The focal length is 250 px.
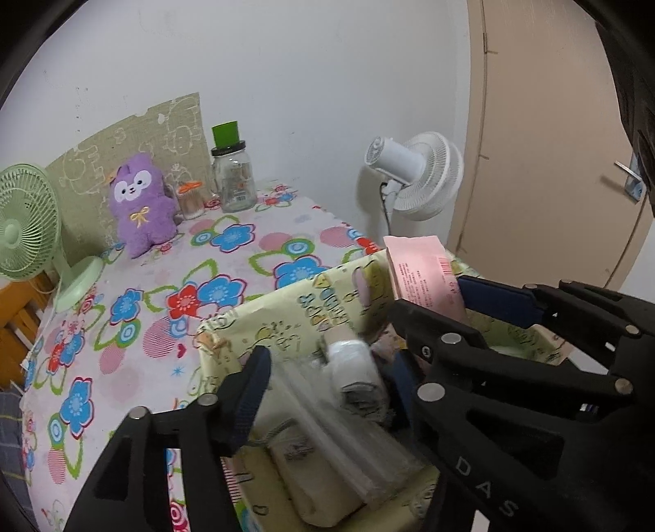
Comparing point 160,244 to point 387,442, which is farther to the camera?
point 160,244

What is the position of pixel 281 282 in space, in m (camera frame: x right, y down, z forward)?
(-0.062, -0.004, 0.320)

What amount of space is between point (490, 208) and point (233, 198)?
1.065 meters

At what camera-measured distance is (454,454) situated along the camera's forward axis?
0.131ft

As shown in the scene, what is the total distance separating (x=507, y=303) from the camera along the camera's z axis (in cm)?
10.4

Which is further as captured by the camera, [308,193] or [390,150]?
[308,193]

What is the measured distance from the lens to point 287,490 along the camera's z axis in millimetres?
95

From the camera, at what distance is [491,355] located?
62mm

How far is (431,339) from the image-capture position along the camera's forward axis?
3.49 inches

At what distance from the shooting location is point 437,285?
5.17 inches

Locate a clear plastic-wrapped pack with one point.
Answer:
(352,368)

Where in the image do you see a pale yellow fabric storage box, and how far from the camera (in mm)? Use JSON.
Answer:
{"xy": [295, 303], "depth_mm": 170}

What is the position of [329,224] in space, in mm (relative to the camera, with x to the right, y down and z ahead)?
(-1, -106, 426)

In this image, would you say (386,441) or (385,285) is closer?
(386,441)

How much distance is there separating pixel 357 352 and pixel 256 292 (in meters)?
0.196

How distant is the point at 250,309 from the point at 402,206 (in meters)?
0.657

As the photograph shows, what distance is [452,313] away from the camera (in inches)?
4.89

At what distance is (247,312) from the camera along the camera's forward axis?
0.508ft

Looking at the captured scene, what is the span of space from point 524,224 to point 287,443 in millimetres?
1148
